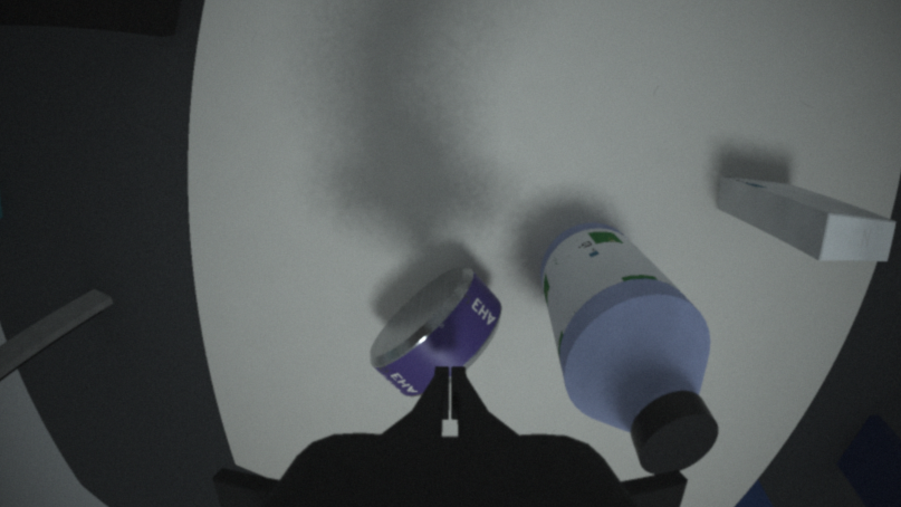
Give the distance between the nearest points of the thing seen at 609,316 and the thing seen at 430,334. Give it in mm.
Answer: approximately 27 mm
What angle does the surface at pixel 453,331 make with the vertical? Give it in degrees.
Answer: approximately 54°
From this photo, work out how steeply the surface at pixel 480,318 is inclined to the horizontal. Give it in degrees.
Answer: approximately 59°
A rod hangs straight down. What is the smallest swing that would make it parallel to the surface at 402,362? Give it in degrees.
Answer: approximately 82°
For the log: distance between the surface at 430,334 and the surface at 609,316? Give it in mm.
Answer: approximately 90 mm
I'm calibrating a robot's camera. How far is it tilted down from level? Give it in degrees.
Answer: approximately 70°
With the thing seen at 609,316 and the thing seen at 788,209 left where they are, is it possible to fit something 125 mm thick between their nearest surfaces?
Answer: no
